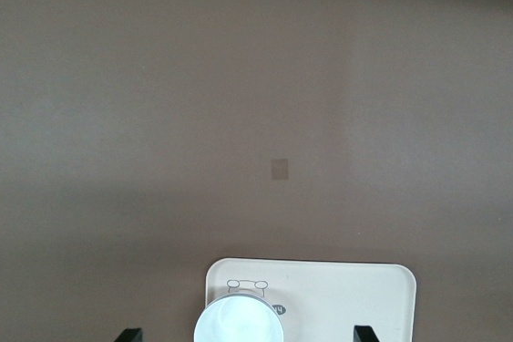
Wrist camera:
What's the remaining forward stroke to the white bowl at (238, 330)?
0.33 m.
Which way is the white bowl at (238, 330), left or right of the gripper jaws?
Left.
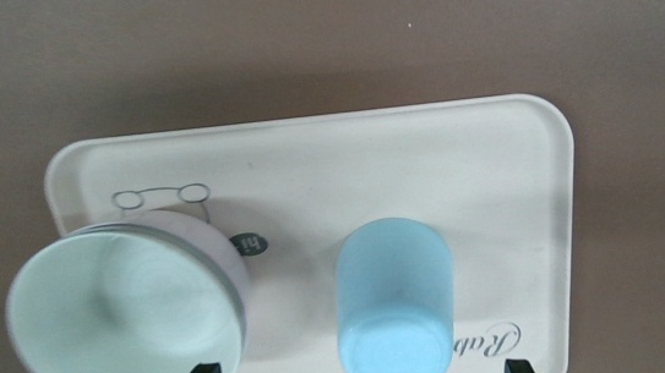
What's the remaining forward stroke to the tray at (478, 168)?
0.13 m.
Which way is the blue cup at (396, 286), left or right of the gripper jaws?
Right.
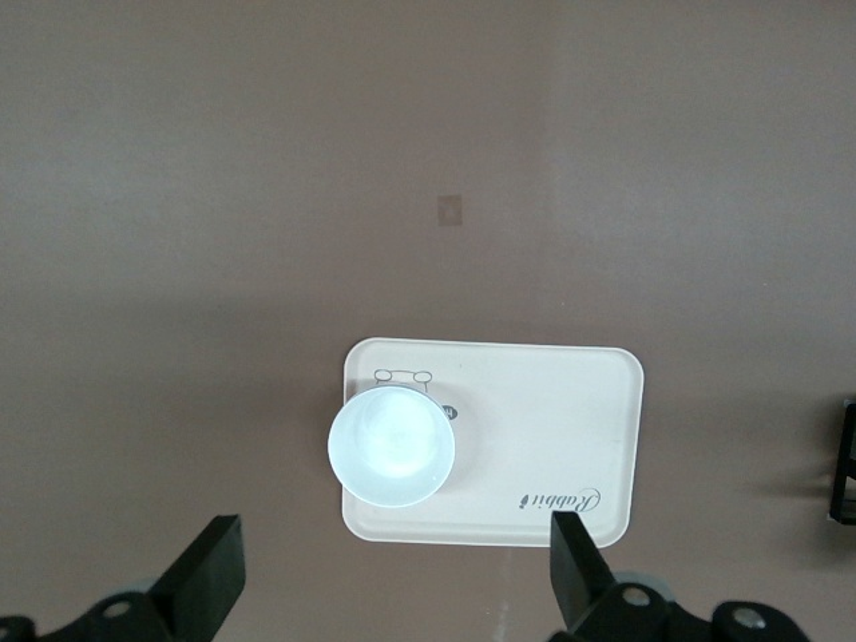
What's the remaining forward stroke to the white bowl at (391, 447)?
0.36 m.
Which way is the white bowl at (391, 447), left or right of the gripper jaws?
Left.
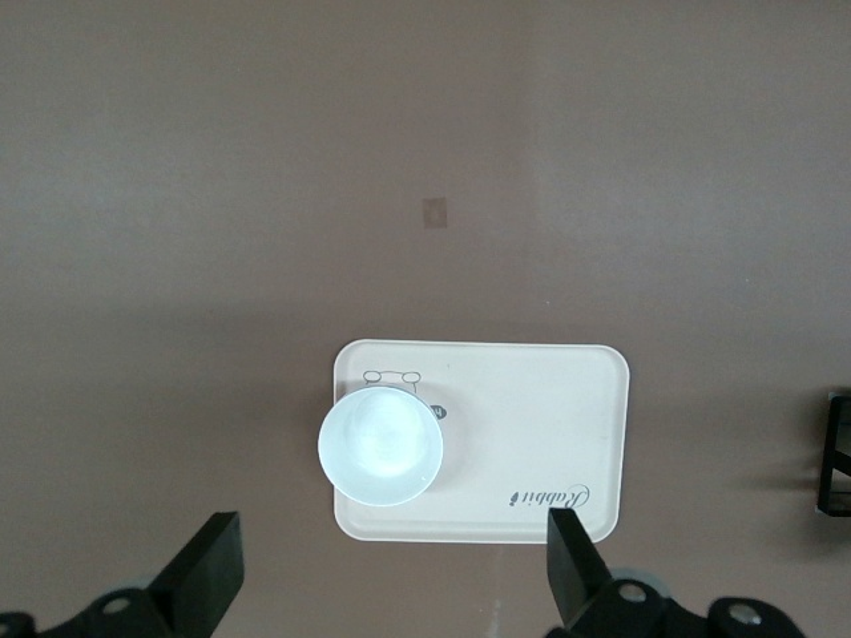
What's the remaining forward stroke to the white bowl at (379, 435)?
0.36 m.
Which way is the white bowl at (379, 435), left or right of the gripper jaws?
Left.
